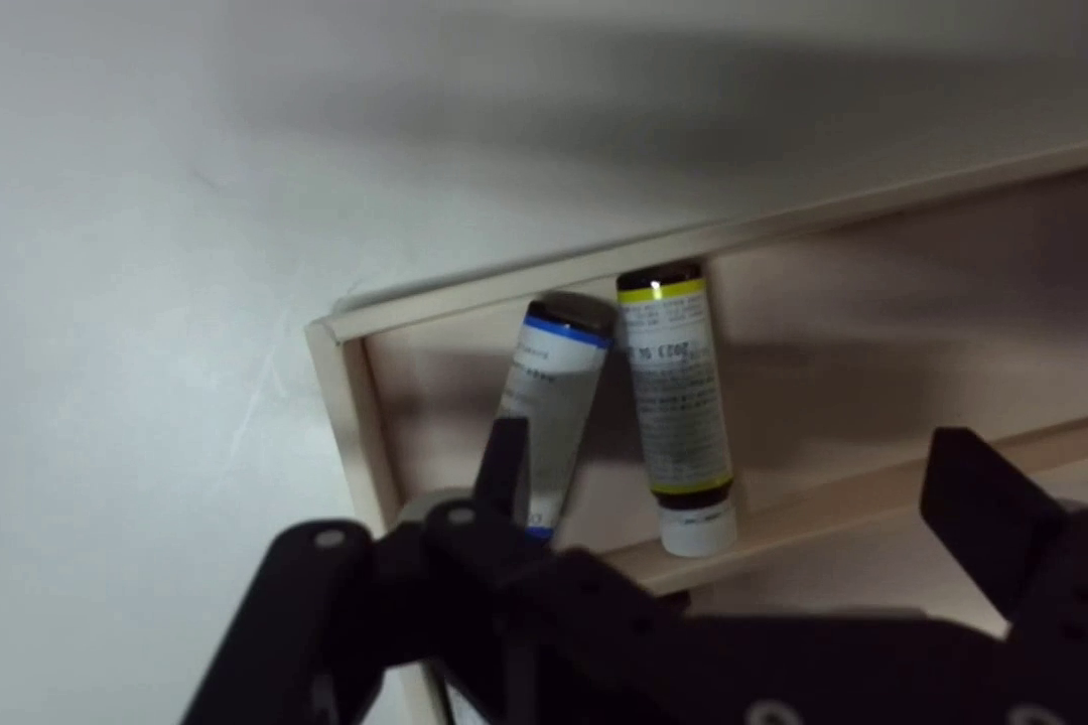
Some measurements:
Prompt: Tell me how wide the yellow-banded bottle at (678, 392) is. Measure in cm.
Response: 2.3 cm

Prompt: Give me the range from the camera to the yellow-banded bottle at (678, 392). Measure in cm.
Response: 19.2 cm

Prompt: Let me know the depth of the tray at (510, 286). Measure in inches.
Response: 7.6 in

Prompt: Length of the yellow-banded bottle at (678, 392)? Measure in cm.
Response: 8.0 cm

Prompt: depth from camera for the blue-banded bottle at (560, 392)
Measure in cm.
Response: 18.8 cm

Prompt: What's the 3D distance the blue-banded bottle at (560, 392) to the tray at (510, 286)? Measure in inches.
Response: 1.2 in

